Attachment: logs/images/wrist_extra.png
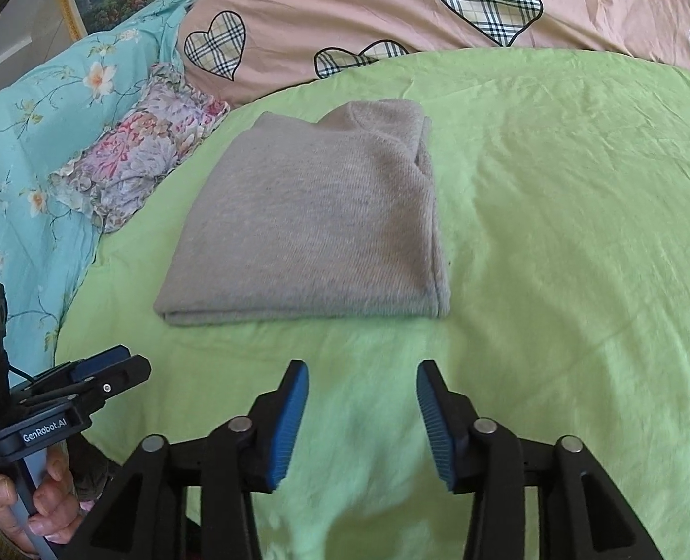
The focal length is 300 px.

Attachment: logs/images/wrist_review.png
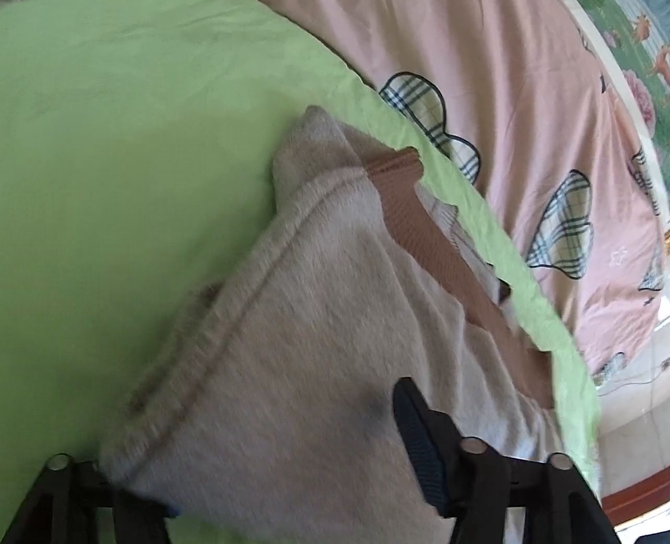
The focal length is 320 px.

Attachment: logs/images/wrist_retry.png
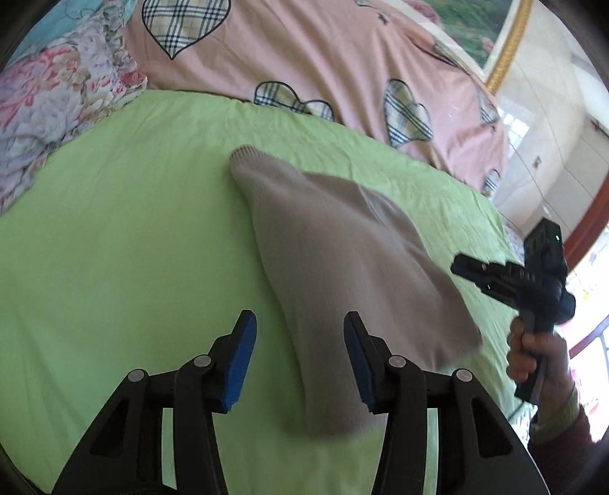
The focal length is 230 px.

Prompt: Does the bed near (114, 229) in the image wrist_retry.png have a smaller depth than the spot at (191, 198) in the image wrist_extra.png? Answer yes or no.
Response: yes

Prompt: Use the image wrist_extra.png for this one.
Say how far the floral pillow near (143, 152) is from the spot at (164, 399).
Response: about 24.1 in

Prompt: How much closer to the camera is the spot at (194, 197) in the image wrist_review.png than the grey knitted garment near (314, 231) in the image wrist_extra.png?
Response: 2.7 in

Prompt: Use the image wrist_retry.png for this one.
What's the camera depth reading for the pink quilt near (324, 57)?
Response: about 14.7 in

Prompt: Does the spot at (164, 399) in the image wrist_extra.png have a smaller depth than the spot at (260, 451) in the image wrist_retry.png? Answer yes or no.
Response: no

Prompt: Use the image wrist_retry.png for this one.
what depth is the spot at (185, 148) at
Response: about 11.4 in

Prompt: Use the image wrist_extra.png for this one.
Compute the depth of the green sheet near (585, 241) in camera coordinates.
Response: about 5.8 in

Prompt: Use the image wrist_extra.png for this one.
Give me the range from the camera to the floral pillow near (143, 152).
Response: about 21.3 in

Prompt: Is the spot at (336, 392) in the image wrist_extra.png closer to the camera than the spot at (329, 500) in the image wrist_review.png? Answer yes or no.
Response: no

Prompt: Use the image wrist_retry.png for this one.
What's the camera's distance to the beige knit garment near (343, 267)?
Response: about 7.0 in

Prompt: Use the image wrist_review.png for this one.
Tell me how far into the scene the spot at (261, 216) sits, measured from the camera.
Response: about 6.6 in

